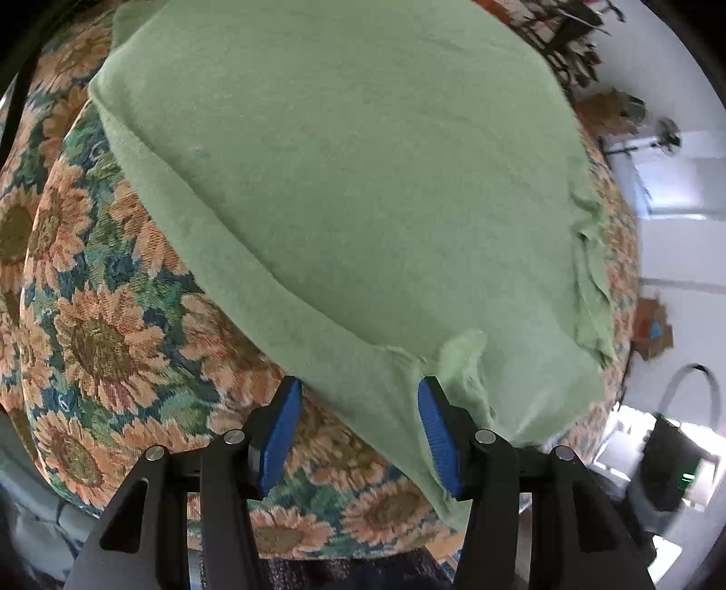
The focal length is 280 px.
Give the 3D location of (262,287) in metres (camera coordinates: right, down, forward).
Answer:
(-0.038, -0.007, 0.103)

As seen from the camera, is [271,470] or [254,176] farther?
[254,176]

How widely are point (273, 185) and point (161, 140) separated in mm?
68

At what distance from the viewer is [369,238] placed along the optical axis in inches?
4.70

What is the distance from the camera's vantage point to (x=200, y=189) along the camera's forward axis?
0.10 meters

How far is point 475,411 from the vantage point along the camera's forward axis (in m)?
0.12

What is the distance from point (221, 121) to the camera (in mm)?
100

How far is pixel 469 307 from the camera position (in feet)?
0.43

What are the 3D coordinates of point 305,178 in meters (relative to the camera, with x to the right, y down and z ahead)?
(-0.024, -0.055, 0.112)

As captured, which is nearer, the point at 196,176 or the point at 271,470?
the point at 271,470

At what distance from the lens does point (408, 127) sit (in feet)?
0.42

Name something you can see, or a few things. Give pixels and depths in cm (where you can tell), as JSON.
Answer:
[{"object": "sunflower-patterned cover", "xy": [100, 327]}, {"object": "cardboard box", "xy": [653, 327]}, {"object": "dark bin", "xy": [667, 462]}, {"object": "light green garment", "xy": [363, 181], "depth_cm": 11.9}]

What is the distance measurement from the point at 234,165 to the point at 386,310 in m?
0.09

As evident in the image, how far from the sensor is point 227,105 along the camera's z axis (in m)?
0.10

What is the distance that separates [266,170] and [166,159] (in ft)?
0.17

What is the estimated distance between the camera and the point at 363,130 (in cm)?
12.0

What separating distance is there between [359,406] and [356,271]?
0.186 feet
